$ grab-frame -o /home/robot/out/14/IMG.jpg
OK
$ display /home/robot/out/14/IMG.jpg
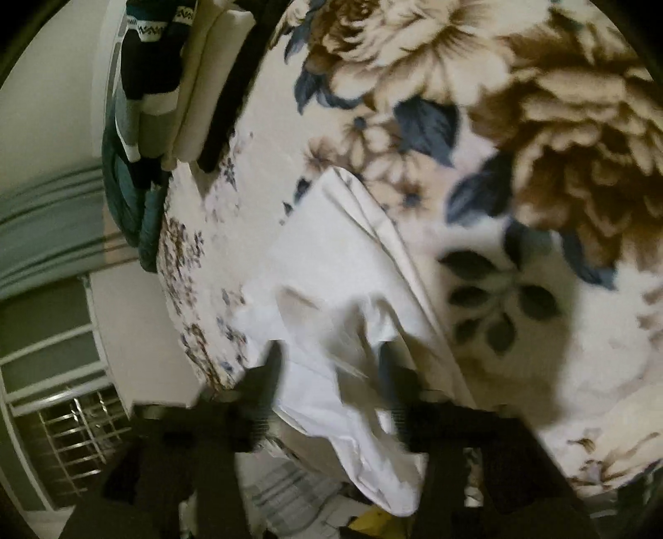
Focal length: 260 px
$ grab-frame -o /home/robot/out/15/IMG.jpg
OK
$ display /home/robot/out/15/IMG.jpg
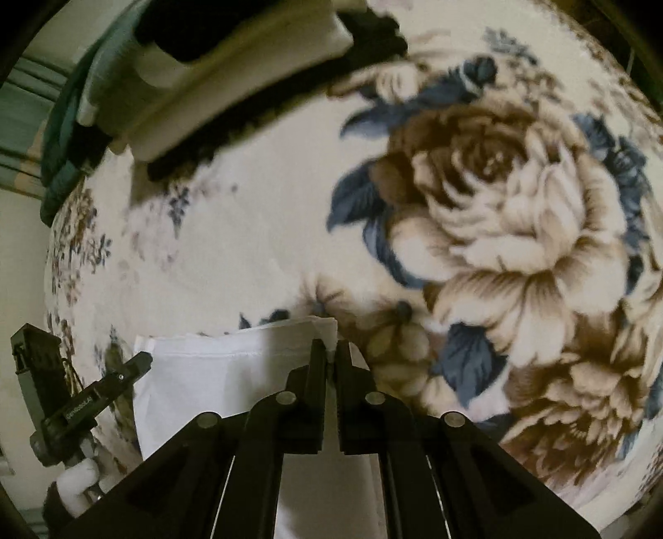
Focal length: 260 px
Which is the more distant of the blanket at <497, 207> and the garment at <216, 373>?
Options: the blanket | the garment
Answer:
the garment
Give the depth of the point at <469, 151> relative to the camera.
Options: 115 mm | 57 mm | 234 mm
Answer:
115 mm
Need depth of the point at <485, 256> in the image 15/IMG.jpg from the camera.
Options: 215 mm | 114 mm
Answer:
114 mm
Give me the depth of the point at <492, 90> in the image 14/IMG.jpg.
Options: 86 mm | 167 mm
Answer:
86 mm
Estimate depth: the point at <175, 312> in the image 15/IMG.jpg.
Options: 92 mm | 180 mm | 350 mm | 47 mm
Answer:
180 mm
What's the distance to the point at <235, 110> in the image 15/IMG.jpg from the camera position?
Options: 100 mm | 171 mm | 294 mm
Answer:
171 mm
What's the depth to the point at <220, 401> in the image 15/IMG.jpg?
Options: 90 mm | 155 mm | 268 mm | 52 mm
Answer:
155 mm
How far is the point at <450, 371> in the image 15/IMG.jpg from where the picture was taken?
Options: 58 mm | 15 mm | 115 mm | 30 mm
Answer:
115 mm
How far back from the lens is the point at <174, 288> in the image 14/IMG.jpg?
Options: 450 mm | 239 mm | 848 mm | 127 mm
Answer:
848 mm
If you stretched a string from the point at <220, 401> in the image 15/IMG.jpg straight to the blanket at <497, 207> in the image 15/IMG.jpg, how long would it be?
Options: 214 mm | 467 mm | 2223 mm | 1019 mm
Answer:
214 mm
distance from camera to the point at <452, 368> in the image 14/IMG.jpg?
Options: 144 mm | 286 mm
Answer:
144 mm
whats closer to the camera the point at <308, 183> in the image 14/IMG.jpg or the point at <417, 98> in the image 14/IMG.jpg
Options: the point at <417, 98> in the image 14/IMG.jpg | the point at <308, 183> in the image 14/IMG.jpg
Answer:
the point at <417, 98> in the image 14/IMG.jpg
